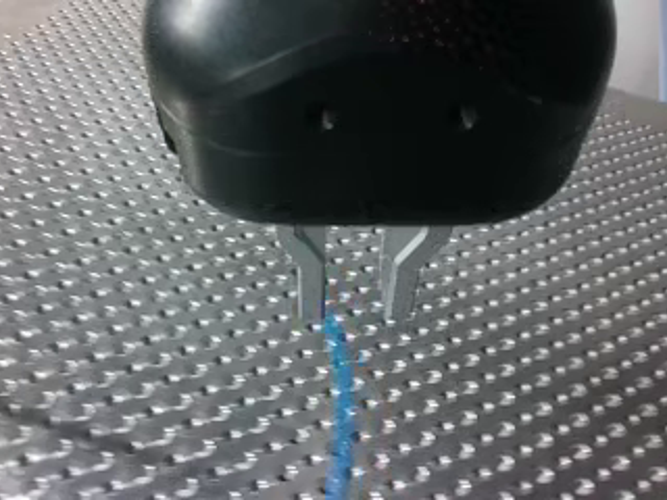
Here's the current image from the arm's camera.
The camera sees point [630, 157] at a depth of 22.2 in.
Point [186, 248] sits 15.1 in from the camera.
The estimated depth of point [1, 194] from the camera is 15.4 in.
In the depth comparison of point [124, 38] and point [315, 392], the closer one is point [315, 392].
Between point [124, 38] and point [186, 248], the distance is 11.4 in.
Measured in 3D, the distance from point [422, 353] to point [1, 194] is 10.9 in.
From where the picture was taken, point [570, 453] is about 12.7 in away.
